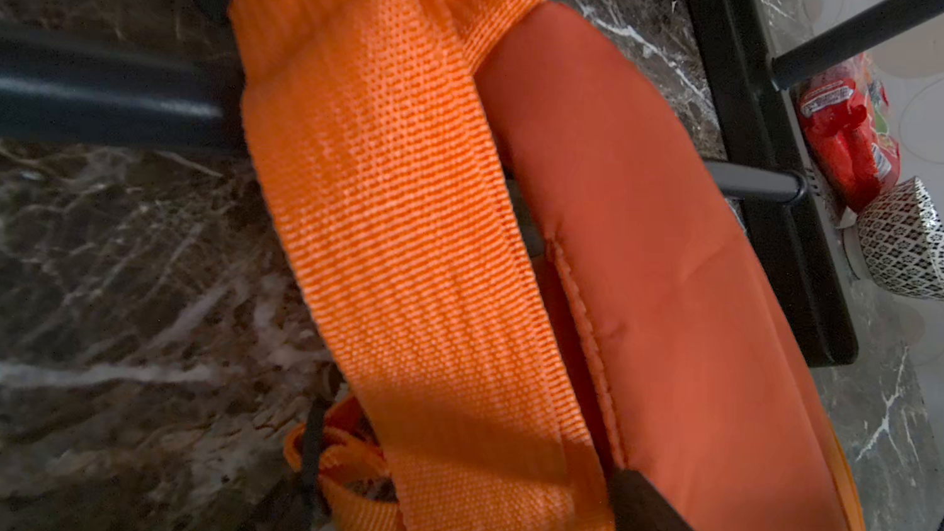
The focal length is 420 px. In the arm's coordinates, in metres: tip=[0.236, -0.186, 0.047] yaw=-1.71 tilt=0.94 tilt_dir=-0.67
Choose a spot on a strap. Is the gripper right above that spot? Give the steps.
Strap: pixel (368, 18)
Where the gripper would land: (458, 495)
Gap right in the image ~ -0.037 m
Gap up in the image ~ 0.085 m
Image right, in the arm's axes = (cos(yaw), sin(yaw)) = (cos(-1.71), sin(-1.71)) = (-0.139, -0.990)
Image up, in the arm's axes = (-sin(yaw), cos(yaw)) = (0.990, -0.139)
Move = gap right * image right + gap up * image up = -0.037 * (-0.139, -0.990) + 0.085 * (0.990, -0.139) = (0.089, 0.025) m
Target = tip + move = (0.236, -0.186) + (0.089, 0.025) = (0.325, -0.161) m
Length of the move = sqrt(0.089**2 + 0.025**2) = 0.092 m
Lined up (within 0.02 m)? 0.092 >= 0.02, so no
